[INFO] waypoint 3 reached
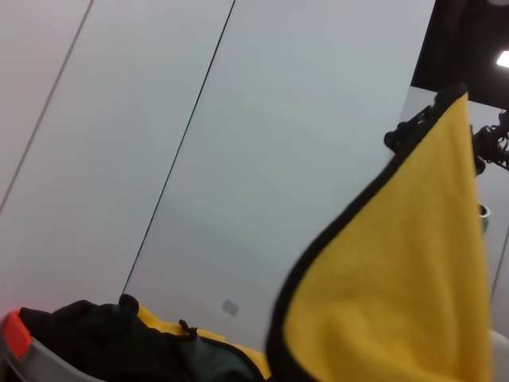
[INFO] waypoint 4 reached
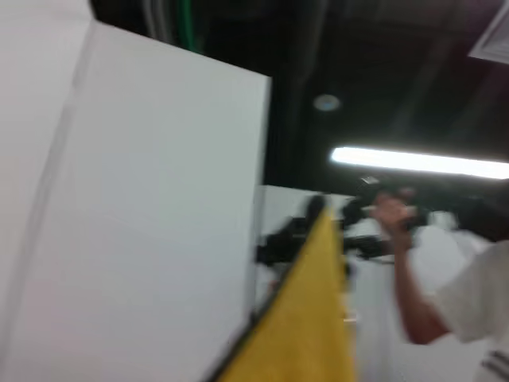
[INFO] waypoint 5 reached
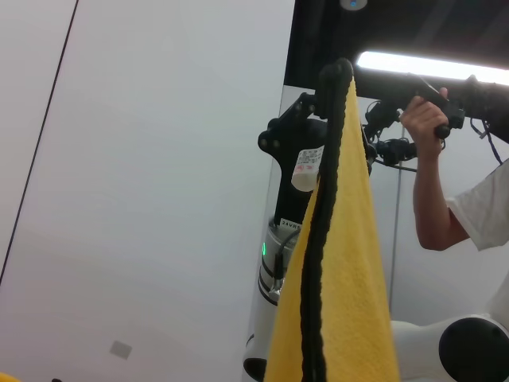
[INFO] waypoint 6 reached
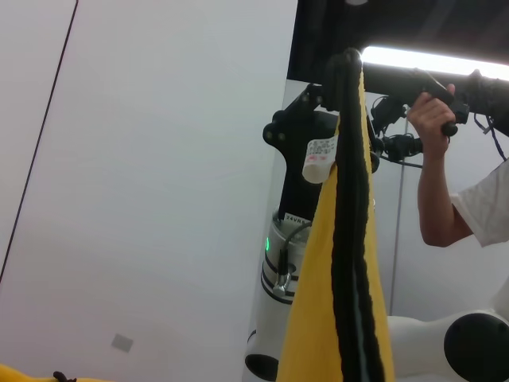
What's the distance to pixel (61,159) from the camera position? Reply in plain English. The depth at pixel (61,159) is 76.8 centimeters.
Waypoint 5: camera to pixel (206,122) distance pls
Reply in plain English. Looking through the camera, pixel (206,122) is about 83.6 centimeters away.
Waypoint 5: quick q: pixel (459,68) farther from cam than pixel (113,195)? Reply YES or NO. YES
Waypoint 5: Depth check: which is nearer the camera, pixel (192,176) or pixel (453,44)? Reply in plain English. From the camera's viewpoint, the closer of pixel (192,176) and pixel (453,44) is pixel (192,176).
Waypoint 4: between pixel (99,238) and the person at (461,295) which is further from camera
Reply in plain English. Checking pixel (99,238) against the person at (461,295), the farther from the camera turns out to be the person at (461,295).
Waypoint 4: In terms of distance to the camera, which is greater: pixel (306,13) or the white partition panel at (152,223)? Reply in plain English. Of the pair pixel (306,13) and the white partition panel at (152,223), the one farther out is pixel (306,13).
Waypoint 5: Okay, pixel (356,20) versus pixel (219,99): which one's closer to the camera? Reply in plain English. Comparing pixel (356,20) and pixel (219,99), the smaller distance from the camera belongs to pixel (219,99).
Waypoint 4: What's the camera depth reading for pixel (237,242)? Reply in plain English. Pixel (237,242) lies at roughly 90.0 centimeters from the camera.
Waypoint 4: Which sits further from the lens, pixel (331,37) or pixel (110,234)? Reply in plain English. Between pixel (331,37) and pixel (110,234), the one that lies farther from the camera is pixel (331,37).
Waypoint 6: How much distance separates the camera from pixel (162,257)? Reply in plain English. The distance from the camera to pixel (162,257) is 78.0 centimeters.
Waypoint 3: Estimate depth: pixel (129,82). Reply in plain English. Pixel (129,82) is at a depth of 68.7 centimeters.
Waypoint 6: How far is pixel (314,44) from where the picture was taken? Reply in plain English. Relative to the camera, pixel (314,44) sits at a depth of 331.6 centimeters.
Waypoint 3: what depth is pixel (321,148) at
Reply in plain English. The camera is separated from pixel (321,148) by 92.3 centimeters.
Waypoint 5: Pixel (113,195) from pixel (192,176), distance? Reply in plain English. In the real scene, pixel (113,195) and pixel (192,176) are separated by 13.1 centimeters, point to point.
